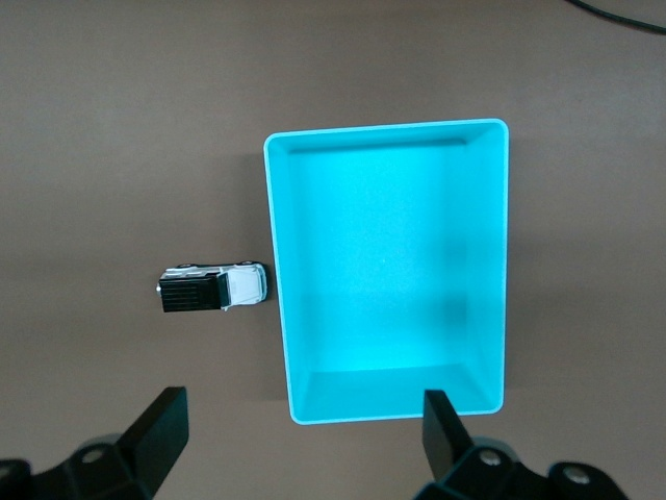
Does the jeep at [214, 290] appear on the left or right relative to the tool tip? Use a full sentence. Measured against the claw, the jeep at [214, 290] lies left.
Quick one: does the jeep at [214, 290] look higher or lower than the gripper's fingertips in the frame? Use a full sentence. In the frame, the jeep at [214, 290] appears higher than the gripper's fingertips.
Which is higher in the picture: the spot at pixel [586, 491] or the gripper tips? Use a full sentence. The gripper tips are higher in the picture.
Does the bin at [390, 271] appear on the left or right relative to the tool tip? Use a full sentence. Measured against the claw, the bin at [390, 271] lies right.
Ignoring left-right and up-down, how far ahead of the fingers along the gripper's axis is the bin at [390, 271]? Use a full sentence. The remaining forward travel before the fingers are even with the bin at [390, 271] is 29.7 centimeters.
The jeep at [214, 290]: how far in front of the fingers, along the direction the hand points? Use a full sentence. The forward distance from the fingertips along the gripper's axis to the jeep at [214, 290] is 24.7 centimeters.
